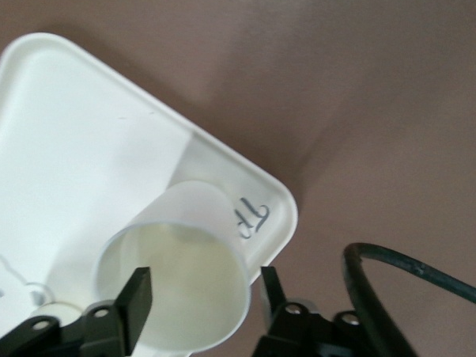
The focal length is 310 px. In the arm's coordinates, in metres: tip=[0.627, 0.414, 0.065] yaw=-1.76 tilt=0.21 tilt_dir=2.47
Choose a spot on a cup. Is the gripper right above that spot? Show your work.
Cup: at (199, 214)
Spot straight below the gripper: (217, 223)
Gap right in the picture ≈ 0.000 m
Gap up in the picture ≈ 0.040 m
Picture right, in the arm's axes = (cos(yaw), sin(yaw)) = (cos(-1.76), sin(-1.76)) = (-0.188, -0.982)
Picture up, in the arm's axes = (-sin(yaw), cos(yaw)) = (0.982, -0.188)
Move = gap right × picture right + gap up × picture up = 0.000 × (-0.188, -0.982) + 0.040 × (0.982, -0.188) = (0.039, -0.008) m
Goal = tip + move = (0.627, 0.414) + (0.039, -0.008) = (0.666, 0.406) m
Length of the move = √(0.039² + (-0.008)²) = 0.040 m
Lined up (within 0.02 m)? 0.040 ≥ 0.02, so no
